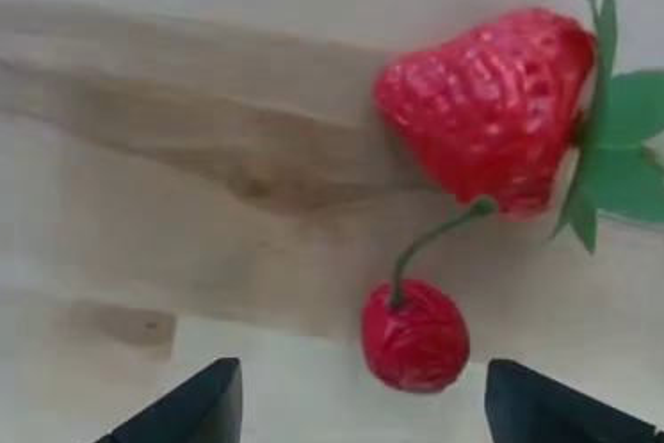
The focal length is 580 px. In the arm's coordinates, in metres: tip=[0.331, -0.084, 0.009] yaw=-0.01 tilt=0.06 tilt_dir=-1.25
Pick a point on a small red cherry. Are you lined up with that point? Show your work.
Small red cherry: pixel (415, 337)
Going straight down, the gripper lands at: (380, 379)
Offset right in the picture ≈ 0.006 m
Offset up in the picture ≈ 0.009 m
Picture right, in the arm's axes = (cos(yaw), sin(yaw)) = (cos(-0.01), sin(-0.01)) = (1.000, -0.010)
Picture up, in the arm's axes = (-sin(yaw), cos(yaw)) = (0.010, 1.000)
Move = offset right · picture right + offset up · picture up = 0.006 · (1.000, -0.010) + 0.009 · (0.010, 1.000) = (0.006, 0.009) m
Goal = tip + move = (0.331, -0.084) + (0.006, 0.009) = (0.337, -0.075) m
Length of the move = √(0.006² + 0.009²) = 0.011 m
Lined up (within 0.02 m)? 0.011 < 0.02, so yes
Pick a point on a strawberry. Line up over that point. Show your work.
Strawberry: pixel (492, 111)
Going straight down, the gripper lands at: (380, 379)
Offset right in the picture ≈ 0.012 m
Offset up in the picture ≈ 0.051 m
Picture right, in the arm's axes = (cos(yaw), sin(yaw)) = (cos(-0.01), sin(-0.01)) = (1.000, -0.010)
Picture up, in the arm's axes = (-sin(yaw), cos(yaw)) = (0.010, 1.000)
Move = offset right · picture right + offset up · picture up = 0.012 · (1.000, -0.010) + 0.051 · (0.010, 1.000) = (0.013, 0.051) m
Goal = tip + move = (0.331, -0.084) + (0.013, 0.051) = (0.344, -0.033) m
Length of the move = √(0.013² + 0.051²) = 0.053 m
Already lined up (within 0.02 m)? 0.053 ≥ 0.02, so no
